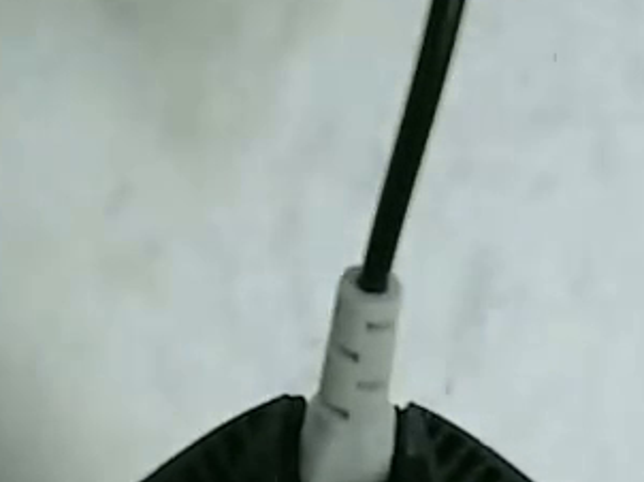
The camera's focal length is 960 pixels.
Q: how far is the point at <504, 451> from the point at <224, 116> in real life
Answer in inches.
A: About 3.8 inches
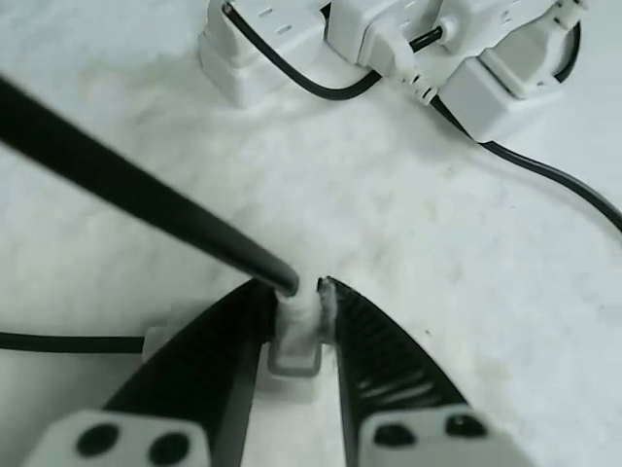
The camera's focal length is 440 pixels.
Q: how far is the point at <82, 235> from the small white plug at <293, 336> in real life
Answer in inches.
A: About 3.6 inches
